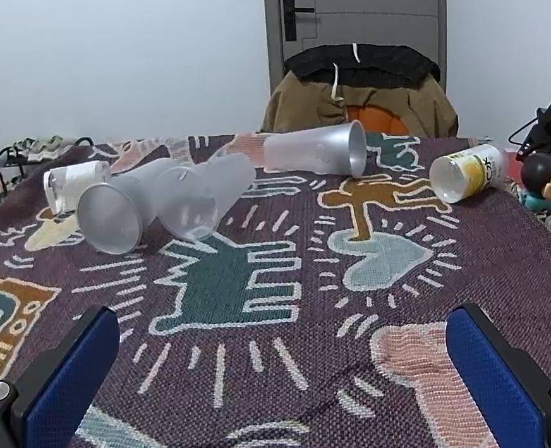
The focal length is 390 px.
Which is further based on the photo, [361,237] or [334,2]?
[334,2]

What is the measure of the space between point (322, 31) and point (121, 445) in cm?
179.0

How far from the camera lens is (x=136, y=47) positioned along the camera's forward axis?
67.52 inches

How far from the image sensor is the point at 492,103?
4.057 feet

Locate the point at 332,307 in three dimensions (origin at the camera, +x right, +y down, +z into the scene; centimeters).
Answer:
(4.7, 7.0, 32.0)

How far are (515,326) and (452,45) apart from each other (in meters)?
1.70

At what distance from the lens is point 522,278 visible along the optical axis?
31.7cm

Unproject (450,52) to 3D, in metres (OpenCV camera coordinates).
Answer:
(0.825, -0.795, 1.568)

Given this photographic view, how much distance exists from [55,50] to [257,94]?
1.16 metres

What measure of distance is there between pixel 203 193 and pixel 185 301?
0.12 meters

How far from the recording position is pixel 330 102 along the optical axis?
45.22 inches

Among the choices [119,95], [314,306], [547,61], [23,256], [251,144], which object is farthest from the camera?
[119,95]

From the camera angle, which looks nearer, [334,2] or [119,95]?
[334,2]

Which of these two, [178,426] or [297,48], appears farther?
[297,48]

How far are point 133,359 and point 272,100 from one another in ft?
3.40

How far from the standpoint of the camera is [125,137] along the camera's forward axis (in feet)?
6.39

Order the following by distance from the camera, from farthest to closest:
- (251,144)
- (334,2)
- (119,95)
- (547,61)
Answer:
(119,95), (334,2), (547,61), (251,144)

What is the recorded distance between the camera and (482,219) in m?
0.42

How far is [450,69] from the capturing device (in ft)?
5.29

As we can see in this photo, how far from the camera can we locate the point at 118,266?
15.48 inches

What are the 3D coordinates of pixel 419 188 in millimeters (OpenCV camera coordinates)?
(200, -47, 517)

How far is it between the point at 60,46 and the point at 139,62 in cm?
49.8

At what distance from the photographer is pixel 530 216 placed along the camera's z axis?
38.1 centimetres
